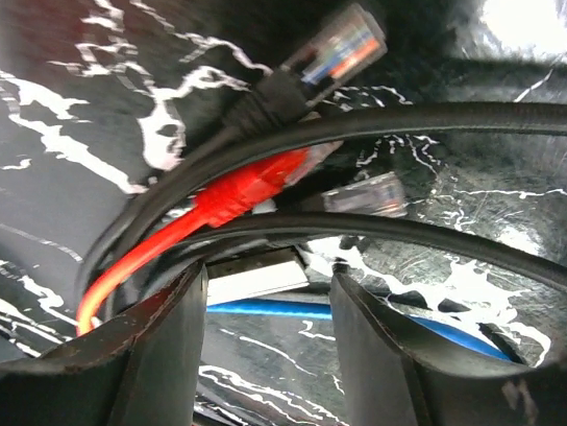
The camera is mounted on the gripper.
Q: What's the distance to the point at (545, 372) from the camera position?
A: 3.8 cm.
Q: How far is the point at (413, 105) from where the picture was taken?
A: 9.3 cm from the camera.
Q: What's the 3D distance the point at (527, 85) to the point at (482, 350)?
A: Somewhere around 10.1 cm.
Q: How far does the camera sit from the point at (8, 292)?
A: 21.2 cm.
